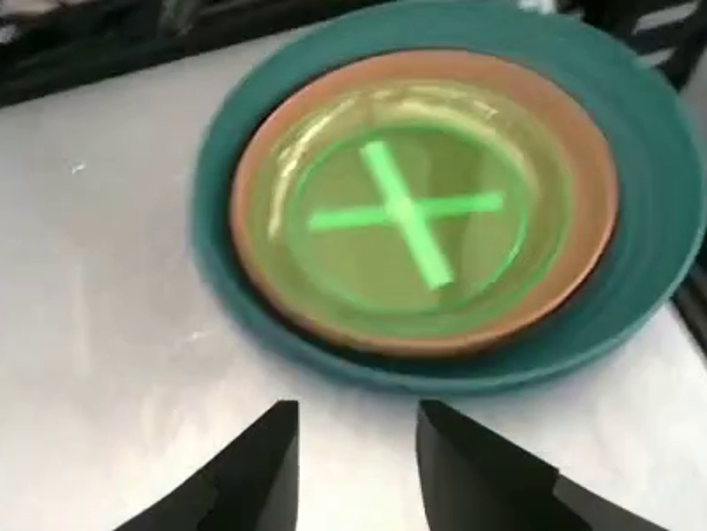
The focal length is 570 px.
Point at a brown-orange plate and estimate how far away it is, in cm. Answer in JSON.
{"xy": [579, 142], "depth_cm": 27.7}
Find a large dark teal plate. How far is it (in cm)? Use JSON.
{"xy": [654, 212], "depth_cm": 25.9}
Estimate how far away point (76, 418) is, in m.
0.291
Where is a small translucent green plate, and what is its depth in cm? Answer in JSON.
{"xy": [404, 210], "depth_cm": 28.3}
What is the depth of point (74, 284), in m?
0.328
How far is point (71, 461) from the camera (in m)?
0.281
